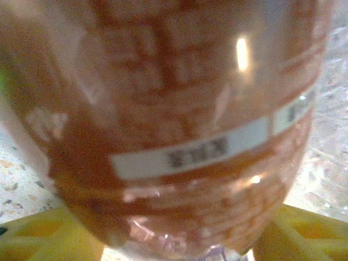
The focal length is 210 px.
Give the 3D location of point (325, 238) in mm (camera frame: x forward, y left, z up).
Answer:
(64, -46, -33)

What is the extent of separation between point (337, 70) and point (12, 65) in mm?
123

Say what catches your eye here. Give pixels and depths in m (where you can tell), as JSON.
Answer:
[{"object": "copper-brown bottle", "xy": [174, 108]}, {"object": "table", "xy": [329, 136], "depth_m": 0.104}]

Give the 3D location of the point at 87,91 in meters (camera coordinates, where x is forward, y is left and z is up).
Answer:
(0.065, 0.027, 0.012)

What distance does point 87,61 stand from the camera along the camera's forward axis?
6.3 centimetres

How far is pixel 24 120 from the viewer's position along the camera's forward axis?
6.9 cm

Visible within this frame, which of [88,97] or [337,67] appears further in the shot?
[337,67]

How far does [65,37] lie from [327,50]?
3.88 inches

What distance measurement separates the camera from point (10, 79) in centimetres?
6.4

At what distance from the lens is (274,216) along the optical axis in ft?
0.232

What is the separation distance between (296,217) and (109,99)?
0.238 ft

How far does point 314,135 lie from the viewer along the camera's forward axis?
101 millimetres

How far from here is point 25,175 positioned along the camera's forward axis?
0.078 meters

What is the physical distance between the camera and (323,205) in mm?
122

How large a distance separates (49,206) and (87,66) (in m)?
0.060

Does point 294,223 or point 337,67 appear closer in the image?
point 294,223

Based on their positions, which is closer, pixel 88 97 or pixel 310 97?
pixel 88 97

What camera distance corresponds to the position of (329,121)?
0.100 metres
